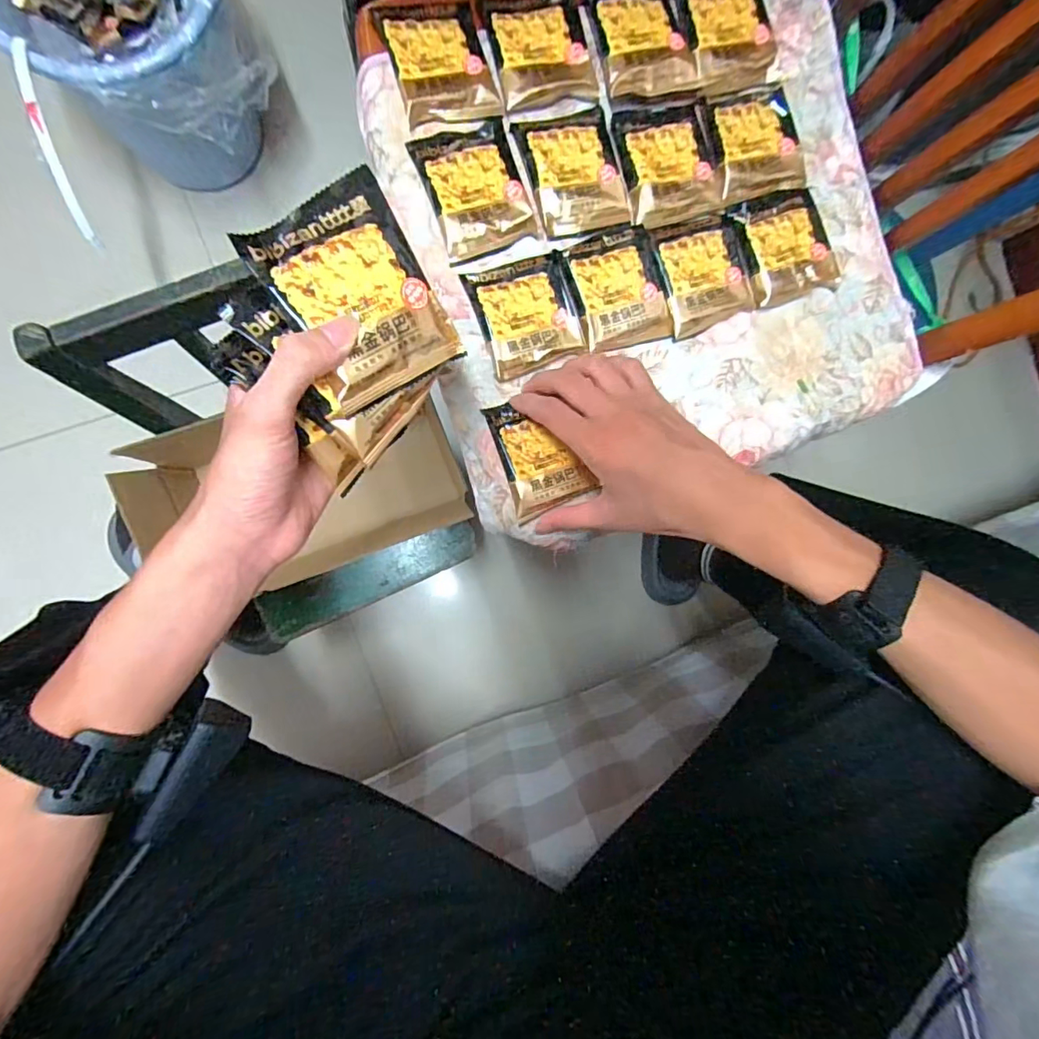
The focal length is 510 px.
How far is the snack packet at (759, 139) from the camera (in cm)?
42.7
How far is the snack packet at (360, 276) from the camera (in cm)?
25.6
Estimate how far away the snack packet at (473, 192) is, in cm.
39.0
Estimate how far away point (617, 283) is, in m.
0.40
